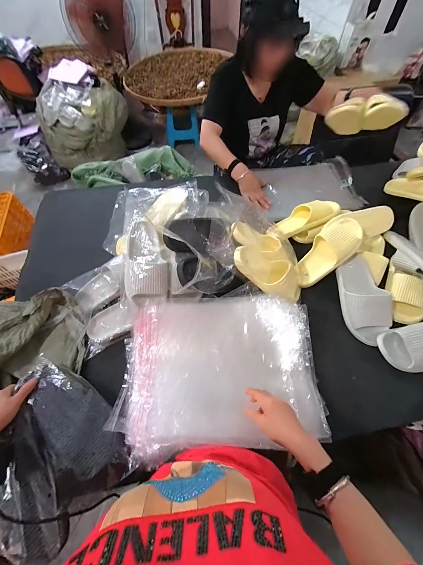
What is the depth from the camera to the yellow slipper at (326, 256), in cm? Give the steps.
Opposite edges: (298, 276), (361, 228)
True size parallel to the image plane ~ 24.4 cm
Size in the image = sqrt((361 - 298)**2 + (276 - 228)**2) = 79 px
Focal length ~ 240 px
Depth = focal length * true size / size in the image = 240 * 24.4 / 79 = 74.1 cm
